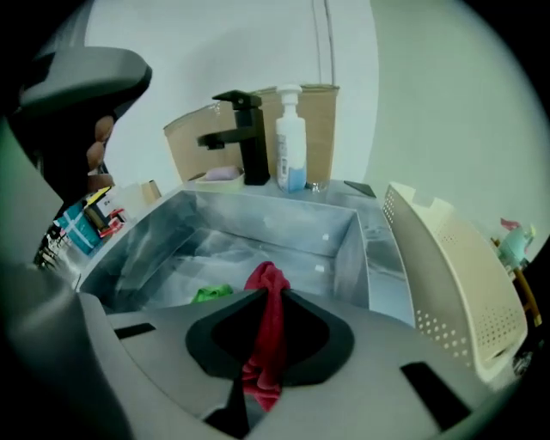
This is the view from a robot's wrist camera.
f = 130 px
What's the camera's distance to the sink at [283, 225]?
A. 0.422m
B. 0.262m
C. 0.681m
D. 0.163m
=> B. 0.262m
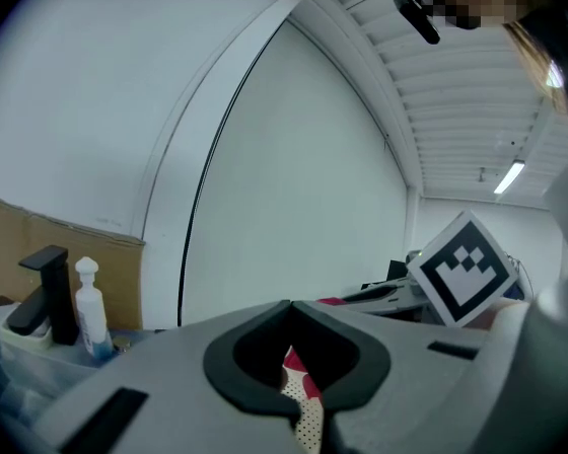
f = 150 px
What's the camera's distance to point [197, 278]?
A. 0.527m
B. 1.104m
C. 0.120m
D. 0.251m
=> A. 0.527m
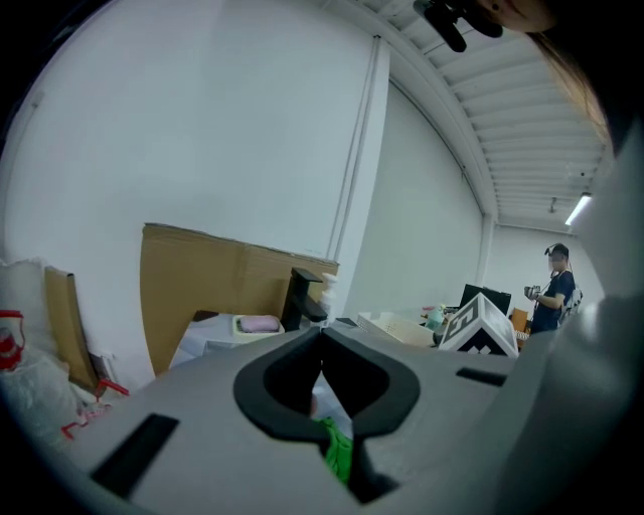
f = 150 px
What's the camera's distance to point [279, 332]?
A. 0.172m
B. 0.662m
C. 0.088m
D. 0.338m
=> D. 0.338m
